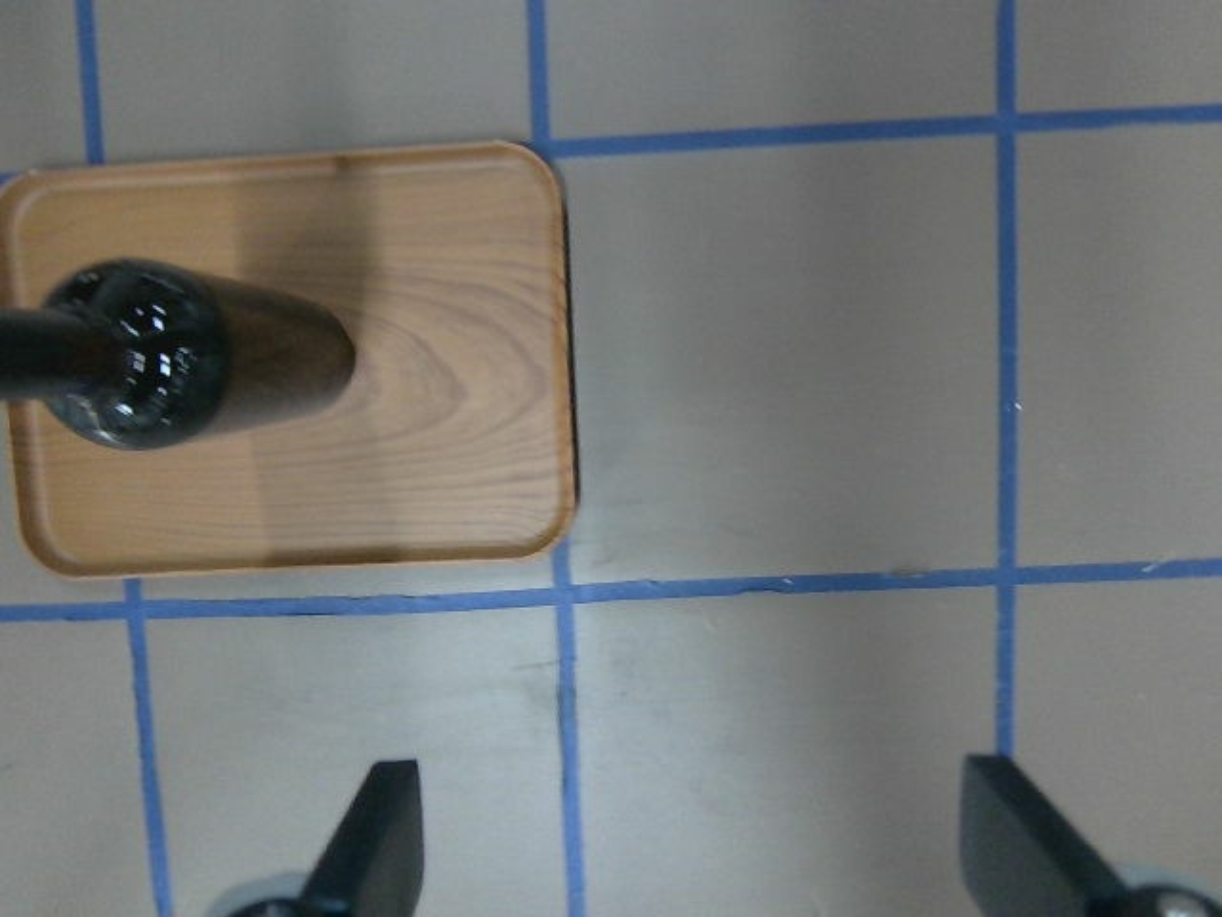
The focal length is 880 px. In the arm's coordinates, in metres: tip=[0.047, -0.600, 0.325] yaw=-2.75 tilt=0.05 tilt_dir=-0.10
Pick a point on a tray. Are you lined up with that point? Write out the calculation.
Tray: pixel (430, 247)
Spot straight below the gripper: (664, 517)
Error right in the picture: about -0.123 m
Error up in the picture: about 0.147 m
Picture right, in the arm's axes = (cos(yaw), sin(yaw)) = (cos(-2.75), sin(-2.75)) = (-0.924, -0.382)
Picture up, in the arm's axes = (-sin(yaw), cos(yaw)) = (0.382, -0.924)
Move = error right * picture right + error up * picture up = -0.123 * (-0.924, -0.382) + 0.147 * (0.382, -0.924) = (0.170, -0.089) m
Goal = tip + move = (0.047, -0.600) + (0.170, -0.089) = (0.217, -0.689) m
Distance to move = sqrt(0.170^2 + (-0.089)^2) = 0.192 m
Lined up (within 0.02 m)? 0.192 >= 0.02, so no
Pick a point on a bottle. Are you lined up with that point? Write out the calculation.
Bottle: pixel (149, 354)
Spot straight below the gripper: (664, 517)
Error right in the picture: about -0.183 m
Error up in the picture: about 0.085 m
Picture right, in the arm's axes = (cos(yaw), sin(yaw)) = (cos(-2.75), sin(-2.75)) = (-0.924, -0.382)
Picture up, in the arm's axes = (-sin(yaw), cos(yaw)) = (0.382, -0.924)
Move = error right * picture right + error up * picture up = -0.183 * (-0.924, -0.382) + 0.085 * (0.382, -0.924) = (0.202, -0.009) m
Goal = tip + move = (0.047, -0.600) + (0.202, -0.009) = (0.249, -0.609) m
Distance to move = sqrt(0.202^2 + (-0.009)^2) = 0.202 m
Lined up (within 0.02 m)? 0.202 >= 0.02, so no
